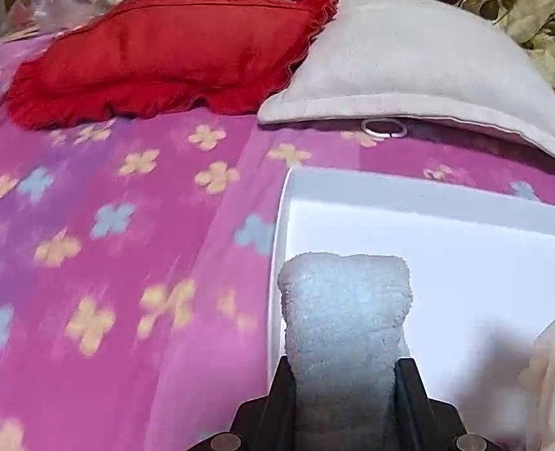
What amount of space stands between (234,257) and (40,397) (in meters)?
0.17

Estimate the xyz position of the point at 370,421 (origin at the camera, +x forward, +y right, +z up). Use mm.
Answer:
(96, 24, -53)

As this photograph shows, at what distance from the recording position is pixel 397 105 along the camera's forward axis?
386 mm

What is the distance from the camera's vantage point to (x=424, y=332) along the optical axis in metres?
0.26

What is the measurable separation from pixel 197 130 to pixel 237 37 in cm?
12.3

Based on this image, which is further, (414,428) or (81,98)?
(81,98)

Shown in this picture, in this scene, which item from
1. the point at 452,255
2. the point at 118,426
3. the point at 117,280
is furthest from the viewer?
the point at 452,255

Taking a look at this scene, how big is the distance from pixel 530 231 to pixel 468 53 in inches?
8.57

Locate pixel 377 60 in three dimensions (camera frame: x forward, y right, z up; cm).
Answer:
(38.9, 9.9, 17.9)

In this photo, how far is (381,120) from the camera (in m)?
0.43

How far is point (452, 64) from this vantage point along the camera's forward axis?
15.06 inches

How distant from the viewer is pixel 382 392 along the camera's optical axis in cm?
9.8

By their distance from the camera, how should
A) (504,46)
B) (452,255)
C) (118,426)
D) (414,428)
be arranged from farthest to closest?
(504,46) > (452,255) > (118,426) > (414,428)

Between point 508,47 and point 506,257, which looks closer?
point 506,257

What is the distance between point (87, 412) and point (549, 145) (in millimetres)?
513

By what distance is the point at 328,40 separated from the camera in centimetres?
41.1

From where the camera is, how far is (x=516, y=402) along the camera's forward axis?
216 mm

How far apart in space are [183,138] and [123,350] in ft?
0.74

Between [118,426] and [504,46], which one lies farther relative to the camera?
[504,46]

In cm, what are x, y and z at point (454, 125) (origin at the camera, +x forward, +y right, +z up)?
(41.4, 19.7, 12.0)

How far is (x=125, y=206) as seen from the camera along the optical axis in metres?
0.32

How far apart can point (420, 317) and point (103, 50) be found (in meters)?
0.45

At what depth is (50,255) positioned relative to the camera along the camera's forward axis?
0.29 meters
